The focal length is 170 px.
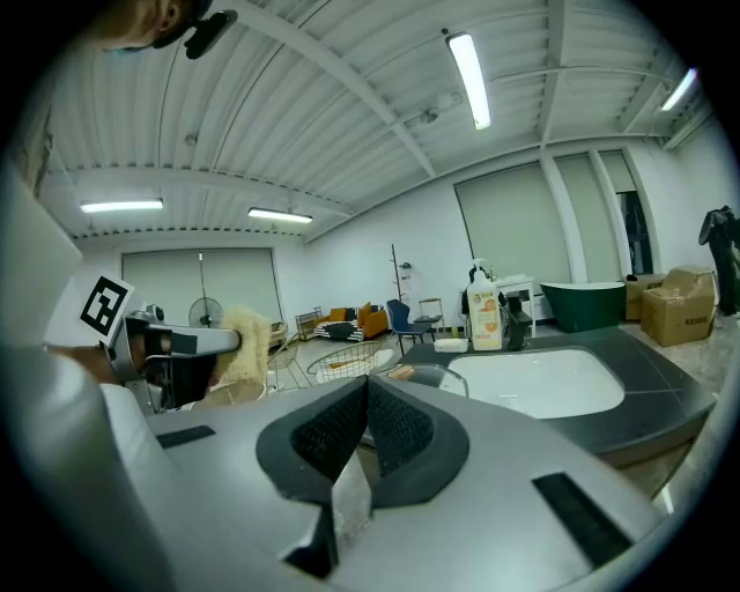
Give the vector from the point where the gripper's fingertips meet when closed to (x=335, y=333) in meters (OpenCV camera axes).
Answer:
(-0.718, 0.854, 3.664)

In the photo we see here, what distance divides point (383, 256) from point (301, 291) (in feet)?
8.638

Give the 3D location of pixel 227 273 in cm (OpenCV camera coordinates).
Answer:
(-334.3, -45.6, 345.6)

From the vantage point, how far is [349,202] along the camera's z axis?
11.934 ft

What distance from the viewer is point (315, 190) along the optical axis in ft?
9.439

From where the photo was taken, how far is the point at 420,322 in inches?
100.75

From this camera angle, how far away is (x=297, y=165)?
6.956 feet

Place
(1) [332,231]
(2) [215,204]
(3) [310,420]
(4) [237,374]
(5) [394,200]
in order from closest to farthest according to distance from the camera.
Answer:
(3) [310,420], (4) [237,374], (2) [215,204], (5) [394,200], (1) [332,231]

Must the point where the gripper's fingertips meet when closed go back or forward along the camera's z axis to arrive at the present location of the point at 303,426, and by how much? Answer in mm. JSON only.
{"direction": "back", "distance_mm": 45}

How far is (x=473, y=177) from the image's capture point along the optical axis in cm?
247.6

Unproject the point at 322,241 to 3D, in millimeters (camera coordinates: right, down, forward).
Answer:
(-1288, -1430, 4632)

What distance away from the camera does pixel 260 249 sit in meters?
4.134

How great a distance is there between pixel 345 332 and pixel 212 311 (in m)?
2.705

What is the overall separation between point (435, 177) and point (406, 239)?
1282mm

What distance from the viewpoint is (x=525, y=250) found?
2.220 m

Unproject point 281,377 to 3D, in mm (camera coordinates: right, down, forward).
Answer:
(-1257, 1228, 2225)

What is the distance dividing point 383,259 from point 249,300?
336.2 cm

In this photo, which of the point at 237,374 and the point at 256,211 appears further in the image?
the point at 256,211

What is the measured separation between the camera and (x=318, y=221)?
4.271 m

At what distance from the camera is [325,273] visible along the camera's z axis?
464.5cm

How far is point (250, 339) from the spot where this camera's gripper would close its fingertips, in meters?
0.157

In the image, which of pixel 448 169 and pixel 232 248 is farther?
pixel 232 248

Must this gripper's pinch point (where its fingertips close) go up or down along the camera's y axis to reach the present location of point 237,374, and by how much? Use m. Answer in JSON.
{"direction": "down", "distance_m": 0.039}

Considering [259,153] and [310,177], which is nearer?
[259,153]

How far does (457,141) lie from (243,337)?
3.283 m

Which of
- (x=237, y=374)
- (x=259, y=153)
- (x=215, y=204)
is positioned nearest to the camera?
(x=237, y=374)

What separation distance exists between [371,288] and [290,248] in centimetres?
271.8
